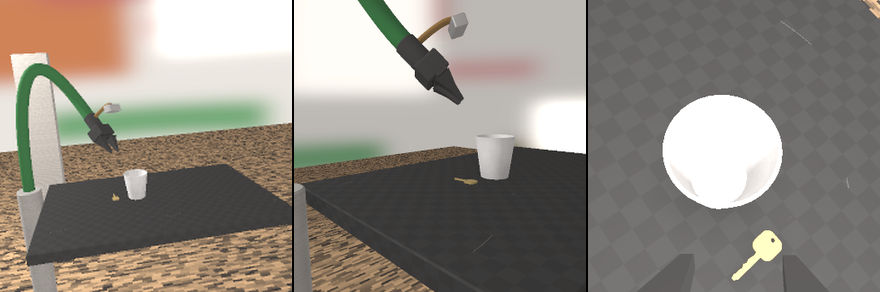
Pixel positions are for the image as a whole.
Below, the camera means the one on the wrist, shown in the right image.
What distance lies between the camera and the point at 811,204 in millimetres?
302

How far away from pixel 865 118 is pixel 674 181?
22.8 cm

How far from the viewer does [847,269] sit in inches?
11.19

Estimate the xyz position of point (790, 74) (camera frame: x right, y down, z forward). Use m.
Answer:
(0.062, -0.078, 0.348)

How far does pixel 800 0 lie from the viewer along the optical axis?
1.263 feet

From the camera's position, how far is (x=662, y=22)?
1.170 ft

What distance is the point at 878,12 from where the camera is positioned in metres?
1.426

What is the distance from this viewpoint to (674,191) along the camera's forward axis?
11.63 inches

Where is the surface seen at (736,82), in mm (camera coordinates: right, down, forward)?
(3, -68, 339)

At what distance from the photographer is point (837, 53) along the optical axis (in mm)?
363

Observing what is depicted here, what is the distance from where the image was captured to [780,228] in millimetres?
292
